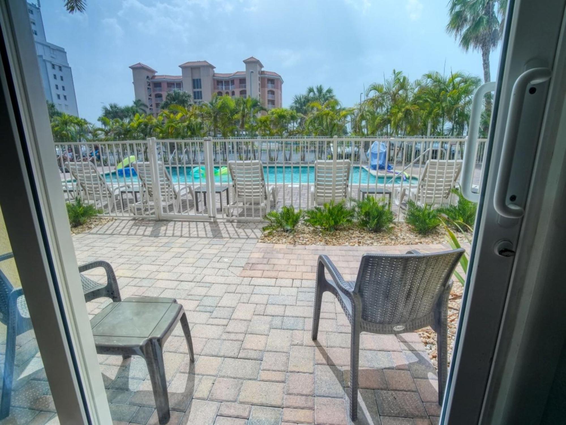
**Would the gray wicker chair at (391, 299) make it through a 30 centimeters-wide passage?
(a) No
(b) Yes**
(a) No

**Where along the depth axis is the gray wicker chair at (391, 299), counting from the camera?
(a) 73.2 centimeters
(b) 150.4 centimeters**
(b) 150.4 centimeters

